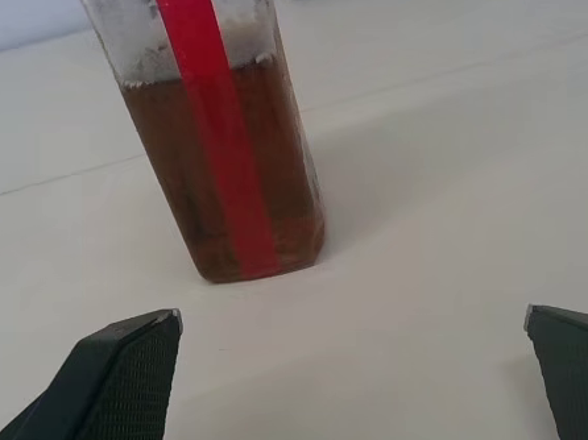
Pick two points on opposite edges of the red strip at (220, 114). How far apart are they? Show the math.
Physical size ~ 1.2 cm
Edges: (197, 122), (240, 108)
Size in the image = sqrt((240 - 197)**2 + (122 - 108)**2) = 45 px
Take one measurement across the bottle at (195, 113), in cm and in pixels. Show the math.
Physical size ~ 4.3 cm
Edges: (137, 128), (291, 89)
Size in the image = sqrt((291 - 137)**2 + (128 - 89)**2) = 159 px
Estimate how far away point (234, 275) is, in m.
0.169
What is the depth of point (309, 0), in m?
0.424
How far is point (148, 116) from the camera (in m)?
0.137
